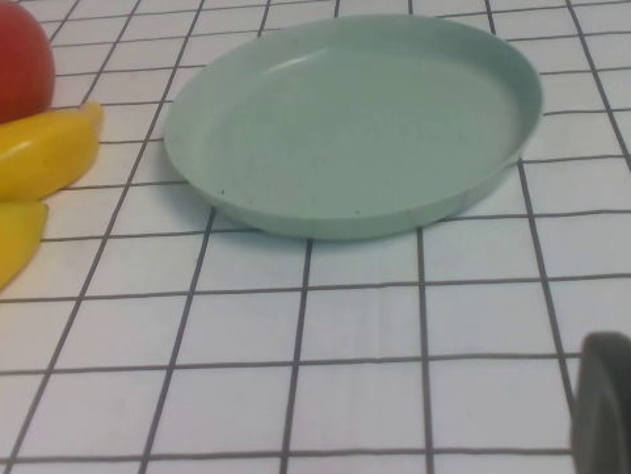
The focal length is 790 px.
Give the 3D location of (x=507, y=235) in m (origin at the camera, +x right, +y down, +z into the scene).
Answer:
(0.084, -0.001, 0.349)

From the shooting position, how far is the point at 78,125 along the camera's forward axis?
1.344ft

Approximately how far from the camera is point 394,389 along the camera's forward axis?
0.290 m

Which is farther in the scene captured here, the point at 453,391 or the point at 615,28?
the point at 615,28

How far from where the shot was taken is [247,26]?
55.8 cm

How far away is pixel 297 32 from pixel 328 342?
0.795 feet

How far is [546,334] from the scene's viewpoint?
0.302 m

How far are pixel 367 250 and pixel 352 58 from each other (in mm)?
173

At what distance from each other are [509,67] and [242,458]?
26.3 centimetres

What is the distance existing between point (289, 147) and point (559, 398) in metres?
0.199

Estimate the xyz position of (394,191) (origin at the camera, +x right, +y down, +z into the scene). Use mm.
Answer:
(37, -22, 376)

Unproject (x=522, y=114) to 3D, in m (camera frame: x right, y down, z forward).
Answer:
(0.105, -0.062, 0.404)

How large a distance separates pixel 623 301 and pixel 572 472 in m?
0.085

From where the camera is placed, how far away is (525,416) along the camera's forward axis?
0.273m

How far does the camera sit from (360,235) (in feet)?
1.143

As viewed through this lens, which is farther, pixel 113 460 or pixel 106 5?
pixel 106 5

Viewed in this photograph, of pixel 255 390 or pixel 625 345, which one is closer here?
pixel 625 345

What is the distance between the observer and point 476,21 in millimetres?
520

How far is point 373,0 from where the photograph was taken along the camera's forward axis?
56.8 centimetres

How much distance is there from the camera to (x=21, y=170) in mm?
387

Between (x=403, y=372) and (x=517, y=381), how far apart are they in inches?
1.63

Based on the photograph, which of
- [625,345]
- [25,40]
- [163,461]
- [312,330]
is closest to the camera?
[625,345]

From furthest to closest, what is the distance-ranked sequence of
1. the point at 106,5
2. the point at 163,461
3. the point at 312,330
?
the point at 106,5, the point at 312,330, the point at 163,461
